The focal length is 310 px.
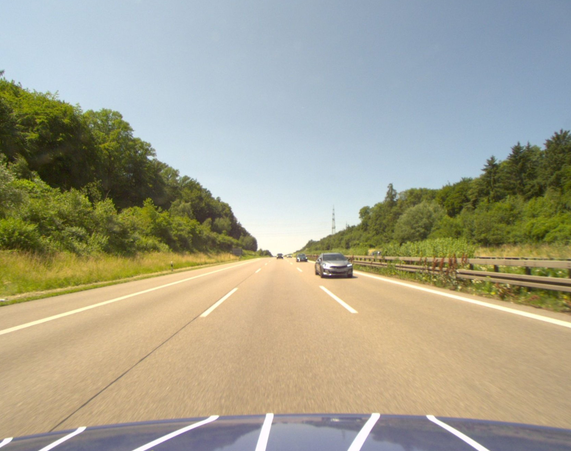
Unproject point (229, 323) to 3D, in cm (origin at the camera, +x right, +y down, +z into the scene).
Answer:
(-136, 235, 719)

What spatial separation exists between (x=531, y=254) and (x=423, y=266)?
3367cm

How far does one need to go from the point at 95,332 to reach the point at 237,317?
3273mm

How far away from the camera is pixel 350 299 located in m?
10.4

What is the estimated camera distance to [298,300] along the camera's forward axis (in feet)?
34.7

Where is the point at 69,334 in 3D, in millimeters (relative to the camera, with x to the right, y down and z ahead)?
(-4701, 2365, 6337)

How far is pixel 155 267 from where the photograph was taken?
29.4 m

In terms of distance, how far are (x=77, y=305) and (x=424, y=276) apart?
1426cm

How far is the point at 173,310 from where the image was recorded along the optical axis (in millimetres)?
8990

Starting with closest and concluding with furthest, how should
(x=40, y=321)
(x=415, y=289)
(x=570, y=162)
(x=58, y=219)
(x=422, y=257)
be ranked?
(x=40, y=321) → (x=415, y=289) → (x=422, y=257) → (x=58, y=219) → (x=570, y=162)

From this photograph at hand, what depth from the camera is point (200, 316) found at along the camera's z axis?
8.13 m

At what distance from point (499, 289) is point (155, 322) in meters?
9.41

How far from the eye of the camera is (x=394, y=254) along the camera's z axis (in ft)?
63.5

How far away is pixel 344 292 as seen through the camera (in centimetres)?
1224

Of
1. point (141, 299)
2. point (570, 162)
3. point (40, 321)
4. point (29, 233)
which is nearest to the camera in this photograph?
point (40, 321)

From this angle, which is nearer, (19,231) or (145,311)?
(145,311)

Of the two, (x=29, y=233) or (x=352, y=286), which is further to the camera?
(x=29, y=233)

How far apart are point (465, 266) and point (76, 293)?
53.3ft

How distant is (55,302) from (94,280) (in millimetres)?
7929

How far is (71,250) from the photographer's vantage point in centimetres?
2134

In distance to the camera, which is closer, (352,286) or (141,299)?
(141,299)

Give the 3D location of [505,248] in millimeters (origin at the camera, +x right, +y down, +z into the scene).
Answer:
(31460, 3643, 46893)

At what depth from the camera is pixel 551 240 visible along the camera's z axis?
42.2 m
